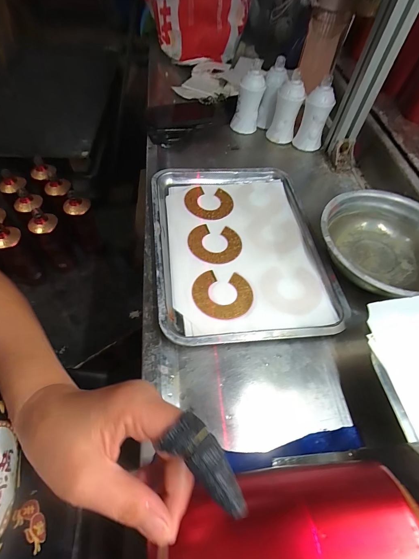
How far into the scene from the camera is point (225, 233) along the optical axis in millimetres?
472

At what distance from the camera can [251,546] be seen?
167 mm

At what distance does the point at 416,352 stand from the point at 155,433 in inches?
12.87

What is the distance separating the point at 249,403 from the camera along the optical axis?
1.044 feet

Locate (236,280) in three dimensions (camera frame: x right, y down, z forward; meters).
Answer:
(0.038, 0.005, 0.417)

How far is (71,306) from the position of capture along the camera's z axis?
805mm

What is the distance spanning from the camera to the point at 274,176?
561 millimetres

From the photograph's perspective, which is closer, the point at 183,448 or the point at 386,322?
the point at 183,448

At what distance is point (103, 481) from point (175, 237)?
0.358m

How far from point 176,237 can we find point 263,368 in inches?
9.41

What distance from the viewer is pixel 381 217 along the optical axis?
495mm

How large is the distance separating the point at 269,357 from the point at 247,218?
0.813 ft

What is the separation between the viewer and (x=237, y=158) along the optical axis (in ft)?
2.133

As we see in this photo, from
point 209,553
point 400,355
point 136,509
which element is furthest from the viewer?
point 400,355

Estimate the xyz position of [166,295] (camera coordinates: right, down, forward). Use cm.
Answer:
(-5.9, 2.4, 37.7)

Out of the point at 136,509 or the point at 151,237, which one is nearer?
the point at 136,509

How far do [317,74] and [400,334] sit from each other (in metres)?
0.599

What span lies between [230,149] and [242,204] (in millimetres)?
205

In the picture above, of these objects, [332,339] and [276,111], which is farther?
[276,111]

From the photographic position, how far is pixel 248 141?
2.259ft

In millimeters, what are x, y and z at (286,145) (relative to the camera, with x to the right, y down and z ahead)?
(168, -291, 677)

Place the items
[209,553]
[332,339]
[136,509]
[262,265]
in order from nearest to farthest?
[136,509] < [209,553] < [332,339] < [262,265]

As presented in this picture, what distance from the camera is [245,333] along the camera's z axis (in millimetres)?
352
